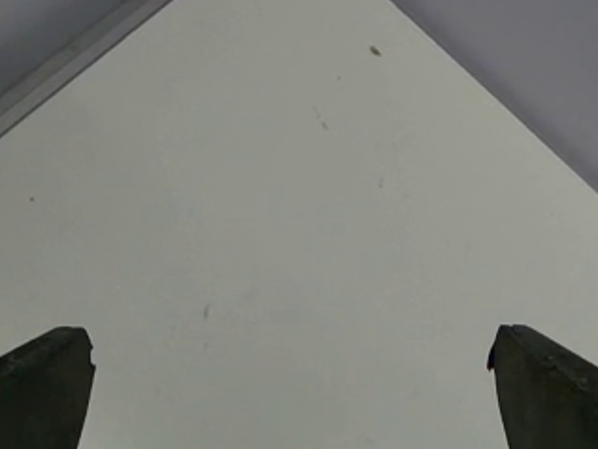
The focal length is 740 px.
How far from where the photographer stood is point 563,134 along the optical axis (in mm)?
570

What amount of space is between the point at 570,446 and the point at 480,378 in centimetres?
38.0

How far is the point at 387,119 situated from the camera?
0.52 m

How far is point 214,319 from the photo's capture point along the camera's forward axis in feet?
1.37

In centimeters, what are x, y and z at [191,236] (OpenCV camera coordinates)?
(-6.2, 0.7, 43.3)

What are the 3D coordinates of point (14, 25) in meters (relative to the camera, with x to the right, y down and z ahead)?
(-0.158, -0.110, 0.417)

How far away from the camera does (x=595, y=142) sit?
55.7cm

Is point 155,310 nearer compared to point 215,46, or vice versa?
point 155,310

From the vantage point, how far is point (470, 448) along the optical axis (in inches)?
17.60

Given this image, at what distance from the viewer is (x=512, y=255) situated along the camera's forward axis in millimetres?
517

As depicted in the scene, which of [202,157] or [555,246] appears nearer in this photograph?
[202,157]

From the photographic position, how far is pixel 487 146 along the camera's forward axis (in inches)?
21.57

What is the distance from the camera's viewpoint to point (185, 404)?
1.291ft

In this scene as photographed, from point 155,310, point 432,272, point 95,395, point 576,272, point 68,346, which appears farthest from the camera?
point 576,272

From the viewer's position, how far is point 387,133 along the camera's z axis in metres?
0.52

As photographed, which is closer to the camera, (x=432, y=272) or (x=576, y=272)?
(x=432, y=272)

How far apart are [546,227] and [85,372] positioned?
45.2cm

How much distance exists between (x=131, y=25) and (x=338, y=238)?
0.19 metres

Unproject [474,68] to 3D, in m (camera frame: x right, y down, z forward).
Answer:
(0.136, -0.120, 0.574)

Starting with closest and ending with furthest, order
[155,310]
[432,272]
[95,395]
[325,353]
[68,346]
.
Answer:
[68,346]
[95,395]
[155,310]
[325,353]
[432,272]

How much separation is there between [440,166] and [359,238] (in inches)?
3.65

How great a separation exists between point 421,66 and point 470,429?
266 mm

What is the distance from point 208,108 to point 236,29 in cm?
6.9
